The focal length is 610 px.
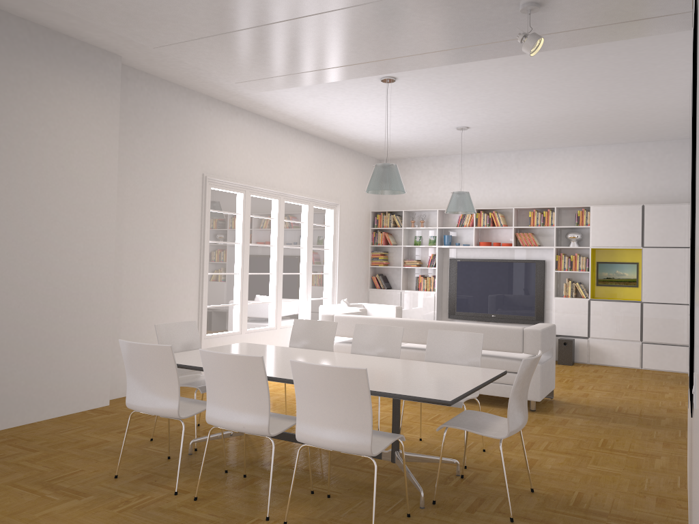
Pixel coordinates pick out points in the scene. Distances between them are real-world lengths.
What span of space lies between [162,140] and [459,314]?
609 centimetres

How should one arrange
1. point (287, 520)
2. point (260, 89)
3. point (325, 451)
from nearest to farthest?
point (287, 520), point (325, 451), point (260, 89)

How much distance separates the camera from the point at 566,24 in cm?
460

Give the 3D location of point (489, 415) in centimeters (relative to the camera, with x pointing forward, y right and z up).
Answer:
(402, 93, -110)

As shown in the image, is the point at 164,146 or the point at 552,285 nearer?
the point at 164,146

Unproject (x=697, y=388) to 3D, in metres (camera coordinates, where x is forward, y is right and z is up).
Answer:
(1.87, 1.08, -0.43)

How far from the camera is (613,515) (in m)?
3.61

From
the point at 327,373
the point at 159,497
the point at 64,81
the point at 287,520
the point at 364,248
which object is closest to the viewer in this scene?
the point at 327,373

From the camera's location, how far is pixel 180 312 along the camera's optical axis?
7.10 metres

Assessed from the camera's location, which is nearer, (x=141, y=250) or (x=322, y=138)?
(x=141, y=250)

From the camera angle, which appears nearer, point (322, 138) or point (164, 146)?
point (164, 146)

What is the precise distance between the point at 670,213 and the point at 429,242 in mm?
3937

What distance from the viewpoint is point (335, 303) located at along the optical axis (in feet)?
33.6

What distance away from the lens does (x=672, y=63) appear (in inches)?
232

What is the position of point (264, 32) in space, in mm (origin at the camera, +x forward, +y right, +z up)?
(4910, -690, 1761)

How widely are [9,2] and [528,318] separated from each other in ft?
27.5

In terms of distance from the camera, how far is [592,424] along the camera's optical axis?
5752 mm

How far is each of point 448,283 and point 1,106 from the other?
7712 millimetres

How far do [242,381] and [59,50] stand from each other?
3822 mm

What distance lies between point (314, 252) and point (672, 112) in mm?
5408

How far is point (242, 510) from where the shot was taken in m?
3.54

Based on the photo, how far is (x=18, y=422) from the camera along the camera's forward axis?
519cm

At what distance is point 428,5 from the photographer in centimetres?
433
